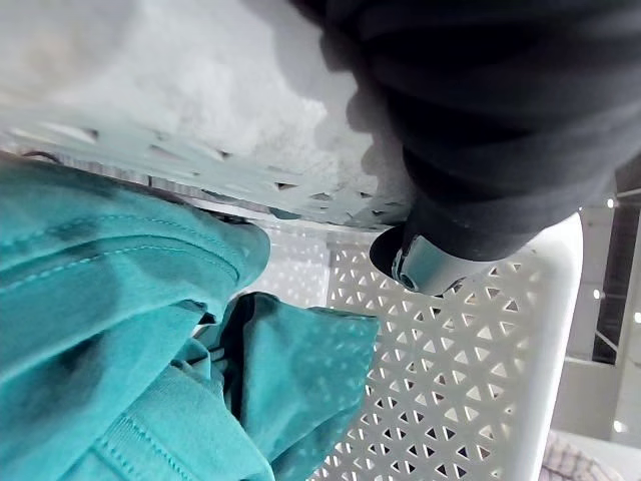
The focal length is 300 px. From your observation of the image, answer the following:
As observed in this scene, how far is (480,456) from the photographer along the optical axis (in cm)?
14.0

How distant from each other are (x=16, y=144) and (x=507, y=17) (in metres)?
0.084

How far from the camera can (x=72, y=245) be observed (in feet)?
0.206

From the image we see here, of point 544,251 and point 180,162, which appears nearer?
point 180,162

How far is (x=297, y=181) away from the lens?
0.226ft

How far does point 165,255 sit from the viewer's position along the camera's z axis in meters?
0.079

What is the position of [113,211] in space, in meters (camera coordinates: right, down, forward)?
(-0.050, -0.008, 0.070)

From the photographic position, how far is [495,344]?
139mm

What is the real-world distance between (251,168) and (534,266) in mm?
123

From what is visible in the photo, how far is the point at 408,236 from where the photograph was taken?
0.277 ft

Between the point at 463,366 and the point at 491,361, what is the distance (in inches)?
0.58

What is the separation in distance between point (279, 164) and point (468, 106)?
1.39 inches

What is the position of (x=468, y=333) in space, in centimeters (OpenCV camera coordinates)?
(6.9, 4.2, 14.9)

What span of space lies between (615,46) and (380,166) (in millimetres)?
39

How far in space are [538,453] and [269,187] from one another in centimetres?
15.1

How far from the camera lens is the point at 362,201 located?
0.254ft

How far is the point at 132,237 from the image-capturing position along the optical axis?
0.073 meters

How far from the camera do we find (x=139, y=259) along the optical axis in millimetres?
73

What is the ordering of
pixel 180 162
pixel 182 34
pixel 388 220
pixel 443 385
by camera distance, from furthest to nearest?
pixel 443 385 → pixel 388 220 → pixel 180 162 → pixel 182 34

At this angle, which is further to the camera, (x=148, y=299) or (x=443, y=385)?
(x=443, y=385)

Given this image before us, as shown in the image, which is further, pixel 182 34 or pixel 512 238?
pixel 512 238

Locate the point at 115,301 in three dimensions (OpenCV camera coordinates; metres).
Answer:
(-0.046, 0.011, 0.066)

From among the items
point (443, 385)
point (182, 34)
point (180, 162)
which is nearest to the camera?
point (182, 34)
